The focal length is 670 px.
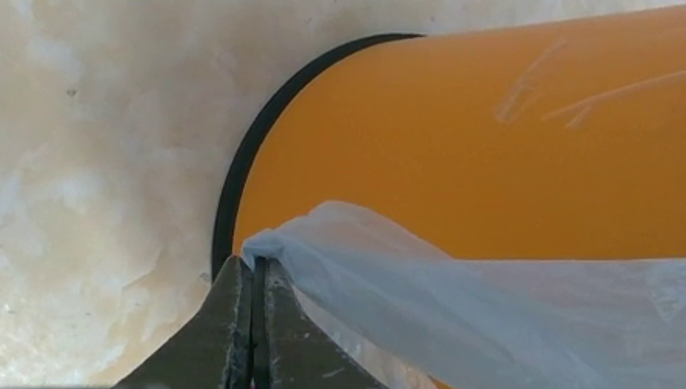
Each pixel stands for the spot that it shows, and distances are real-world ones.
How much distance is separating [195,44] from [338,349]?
0.24 metres

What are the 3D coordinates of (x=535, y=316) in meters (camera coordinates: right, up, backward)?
(0.043, -0.028, -0.161)

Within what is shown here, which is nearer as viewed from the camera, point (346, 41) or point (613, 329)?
point (613, 329)

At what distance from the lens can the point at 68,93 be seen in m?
0.28

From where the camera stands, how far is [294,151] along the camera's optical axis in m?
0.31

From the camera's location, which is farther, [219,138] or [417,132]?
[219,138]

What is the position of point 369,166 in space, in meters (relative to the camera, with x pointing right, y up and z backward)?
(0.009, 0.011, -0.263)

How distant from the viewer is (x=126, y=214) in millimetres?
299

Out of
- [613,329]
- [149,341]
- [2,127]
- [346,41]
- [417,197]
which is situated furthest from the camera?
[346,41]

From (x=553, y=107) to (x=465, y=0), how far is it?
0.22 m

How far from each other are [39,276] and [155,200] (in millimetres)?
62

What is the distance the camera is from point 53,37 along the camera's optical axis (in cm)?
27.3

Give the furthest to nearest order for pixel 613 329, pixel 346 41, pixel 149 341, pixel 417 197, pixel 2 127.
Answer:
pixel 346 41 → pixel 149 341 → pixel 2 127 → pixel 417 197 → pixel 613 329

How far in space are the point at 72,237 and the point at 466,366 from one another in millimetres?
197

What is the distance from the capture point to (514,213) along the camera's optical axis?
204 millimetres

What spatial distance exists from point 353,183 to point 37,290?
0.479 ft

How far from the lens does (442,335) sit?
0.16 m

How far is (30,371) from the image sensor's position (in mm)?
282

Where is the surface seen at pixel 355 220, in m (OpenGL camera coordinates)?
(0.002, -0.006, -0.159)

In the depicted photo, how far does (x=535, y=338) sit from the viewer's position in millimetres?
159

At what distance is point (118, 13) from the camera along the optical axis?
288 millimetres

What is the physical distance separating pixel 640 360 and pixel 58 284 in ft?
0.76

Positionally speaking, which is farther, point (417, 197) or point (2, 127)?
point (2, 127)
